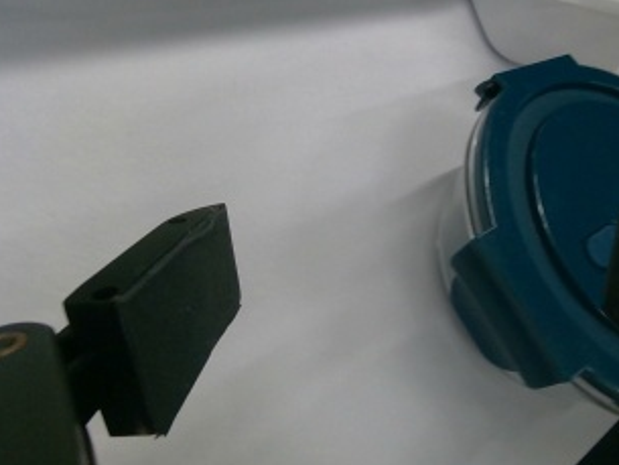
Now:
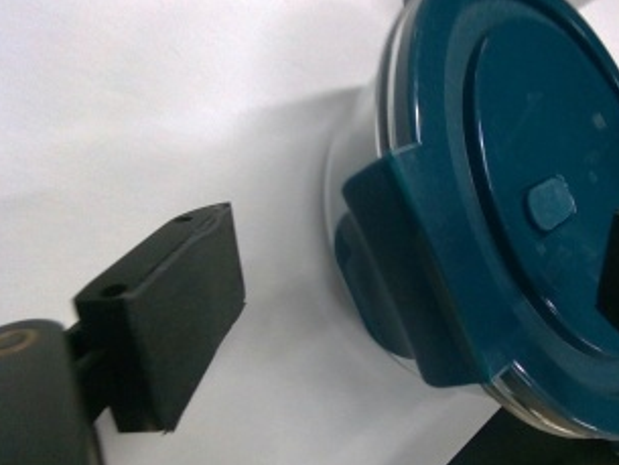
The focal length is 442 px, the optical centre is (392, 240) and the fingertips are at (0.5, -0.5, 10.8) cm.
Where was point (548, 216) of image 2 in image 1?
[606, 255]
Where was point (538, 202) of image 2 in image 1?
[597, 246]
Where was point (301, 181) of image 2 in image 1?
[421, 251]
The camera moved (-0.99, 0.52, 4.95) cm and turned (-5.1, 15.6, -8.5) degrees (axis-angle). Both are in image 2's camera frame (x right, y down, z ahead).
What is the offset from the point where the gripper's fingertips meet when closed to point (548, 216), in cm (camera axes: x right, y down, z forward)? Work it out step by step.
Match in image 1: (606, 255)
Lens distortion: small
Corrected for the turn = (606, 255) rotated by (5.1, -15.6, 8.5) degrees = (471, 236)
Disparity in x = 471 − 548 = -77 px
Pixels from centre = 471 − 392 = 79 px
Depth = (focal length × move right − pixels from centre × move ahead) ÷ disparity = (442 × (-0.99) − 79 × 4.95) ÷ (-77) = (-437.58 − 391.05) ÷ (-77) = -828.63 ÷ (-77) = 10.8 cm
Right of the camera = (x − centre x) × depth ÷ focal length = (548 − 392) × 10.8 ÷ 442 = 3.8 cm
Down from the camera = (y − centre y) × depth ÷ focal length = (216 − 240) × 10.8 ÷ 442 = -0.6 cm
Offset = (right, down, depth) − fingertips = (3.8, -0.6, 10.8) − (0.5, -0.5, 10.8) = (3.3, -0.1, 0.0) cm
Would closing now pinch that exact spot? maybe
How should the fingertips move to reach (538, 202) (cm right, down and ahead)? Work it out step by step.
Match in image 1: (597, 246)
Lens distortion: small
Corrected for the turn = (597, 246) rotated by (5.1, -15.6, 8.5) degrees = (465, 227)
Disparity in x = 465 − 538 = -73 px
Pixels from centre = 465 − 392 = 73 px
Depth = (focal length × move right − pixels from centre × move ahead) ÷ disparity = (442 × (-0.99) − 73 × 4.95) ÷ (-73) = (-437.58 − 361.35) ÷ (-73) = -798.93 ÷ (-73) = 10.9 cm
Right of the camera = (x − centre x) × depth ÷ focal length = (538 − 392) × 10.9 ÷ 442 = 3.6 cm
Down from the camera = (y − centre y) × depth ÷ focal length = (202 − 240) × 10.9 ÷ 442 = -0.9 cm
Offset = (right, down, depth) − fingertips = (3.6, -0.9, 10.9) − (0.5, -0.5, 10.8) = (3.1, -0.4, 0.1) cm
Would closing now pinch that exact spot? maybe
